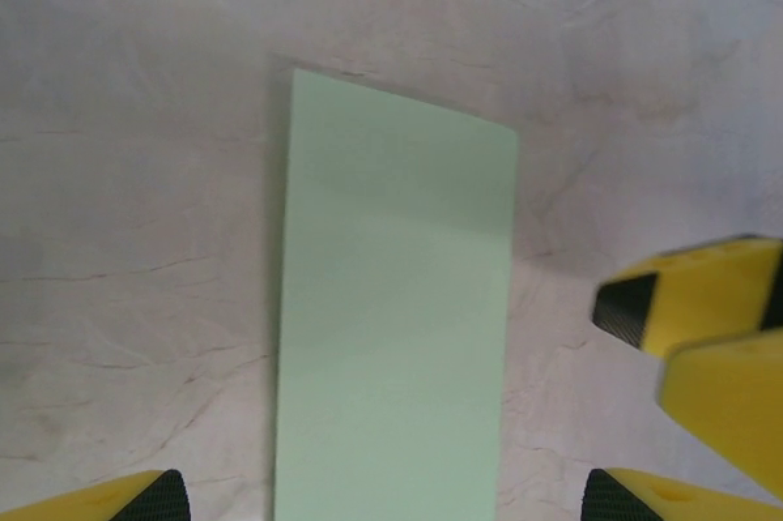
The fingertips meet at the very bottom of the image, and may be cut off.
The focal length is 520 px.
Which direction, up or down in its own view, must the hand go to point right at the green paper at column 400, row 205?
Up
